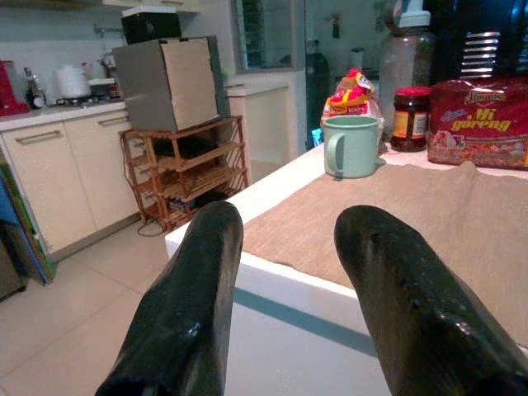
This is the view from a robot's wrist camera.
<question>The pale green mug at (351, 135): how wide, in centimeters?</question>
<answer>7.8 centimeters</answer>
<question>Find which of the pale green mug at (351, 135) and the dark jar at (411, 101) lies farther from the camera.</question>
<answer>the dark jar</answer>
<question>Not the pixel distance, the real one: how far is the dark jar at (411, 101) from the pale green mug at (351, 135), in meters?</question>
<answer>0.168 meters</answer>
